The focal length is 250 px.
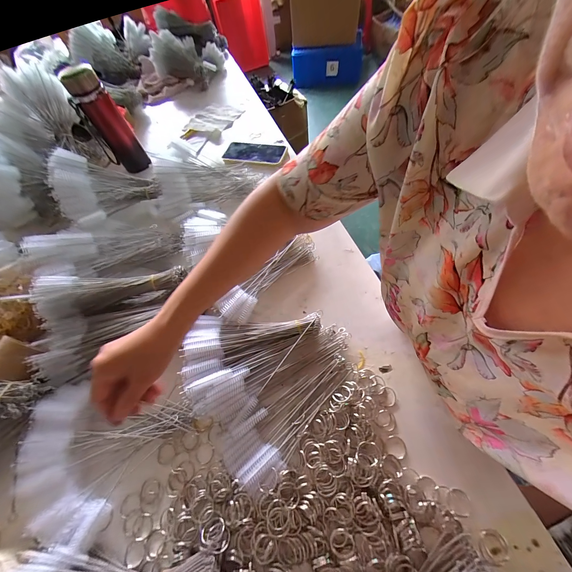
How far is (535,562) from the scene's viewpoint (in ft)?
0.804

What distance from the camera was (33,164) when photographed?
499 mm

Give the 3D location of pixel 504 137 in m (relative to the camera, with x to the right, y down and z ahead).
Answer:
(0.132, -0.090, 0.149)

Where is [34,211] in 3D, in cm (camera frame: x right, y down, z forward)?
(-52.6, -15.6, 51.3)

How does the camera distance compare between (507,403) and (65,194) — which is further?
(65,194)

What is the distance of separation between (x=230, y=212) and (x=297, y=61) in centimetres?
202.6

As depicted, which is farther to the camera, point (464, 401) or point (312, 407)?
point (312, 407)

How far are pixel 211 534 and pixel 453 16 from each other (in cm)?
48.6

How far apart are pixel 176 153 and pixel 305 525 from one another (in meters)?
0.669

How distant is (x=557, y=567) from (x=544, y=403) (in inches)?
8.78

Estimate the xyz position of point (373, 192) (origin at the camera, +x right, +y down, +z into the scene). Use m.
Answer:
(0.098, -0.105, 0.275)

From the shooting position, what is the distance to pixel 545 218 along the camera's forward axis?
14.0cm

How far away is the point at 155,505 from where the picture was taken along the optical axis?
11.90 inches

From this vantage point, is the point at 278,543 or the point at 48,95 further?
the point at 48,95

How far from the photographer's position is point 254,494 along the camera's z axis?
28.3cm

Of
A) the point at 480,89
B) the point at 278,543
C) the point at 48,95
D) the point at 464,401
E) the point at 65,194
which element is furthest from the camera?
the point at 48,95

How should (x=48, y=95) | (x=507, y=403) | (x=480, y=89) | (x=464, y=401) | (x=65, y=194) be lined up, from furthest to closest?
(x=48, y=95)
(x=65, y=194)
(x=464, y=401)
(x=507, y=403)
(x=480, y=89)

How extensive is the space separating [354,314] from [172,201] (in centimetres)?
43.1

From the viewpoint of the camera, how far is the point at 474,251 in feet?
0.591

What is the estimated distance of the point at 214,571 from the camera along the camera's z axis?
0.804 feet

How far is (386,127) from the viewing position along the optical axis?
0.195m

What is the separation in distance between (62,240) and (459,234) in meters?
0.569

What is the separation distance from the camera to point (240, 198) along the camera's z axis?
551 mm
